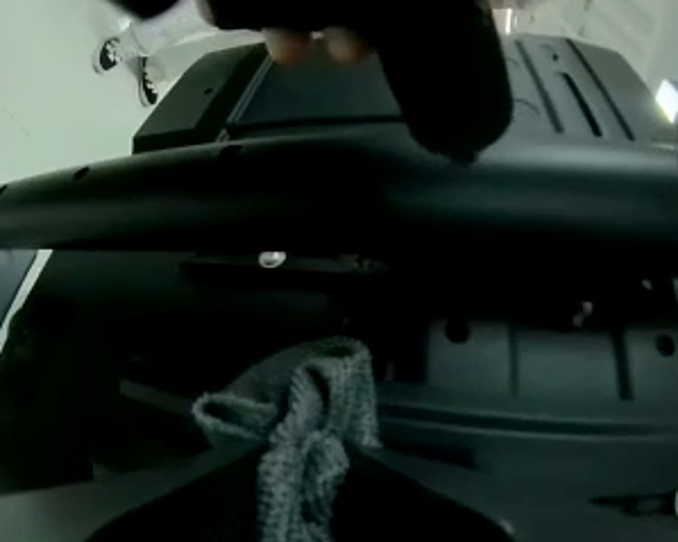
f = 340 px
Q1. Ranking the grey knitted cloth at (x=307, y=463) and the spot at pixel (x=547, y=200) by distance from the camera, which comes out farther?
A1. The spot at pixel (x=547, y=200), by depth.

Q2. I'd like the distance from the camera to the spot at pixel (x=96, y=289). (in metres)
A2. Approximately 0.222 m.

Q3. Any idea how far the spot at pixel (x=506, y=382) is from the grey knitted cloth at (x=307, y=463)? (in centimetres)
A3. 7.5 cm or so.

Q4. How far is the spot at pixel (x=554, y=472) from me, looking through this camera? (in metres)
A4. 0.108 m, roughly.

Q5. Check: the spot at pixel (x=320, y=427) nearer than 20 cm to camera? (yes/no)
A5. yes

